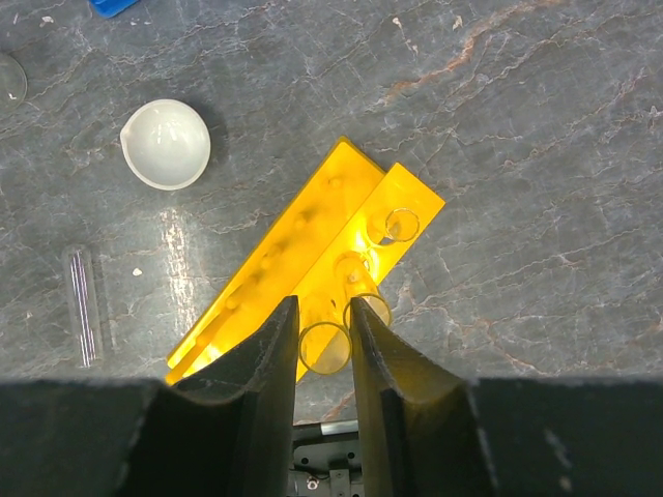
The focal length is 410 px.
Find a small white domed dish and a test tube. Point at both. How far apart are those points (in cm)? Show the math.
Small white domed dish: pixel (164, 139), depth ≈ 30.5 cm
Test tube: pixel (77, 258), depth ≈ 32.8 cm
Gap across the image ≈ 12.2 cm
Depth gap = 32.8 - 30.5 = 2.3 cm
Distance = sqrt(gap across the image^2 + depth gap^2) = sqrt(12.2^2 + 2.3^2) = 12.4 cm
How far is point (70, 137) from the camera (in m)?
0.32
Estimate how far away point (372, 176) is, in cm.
31.3
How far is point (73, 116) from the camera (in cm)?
31.4
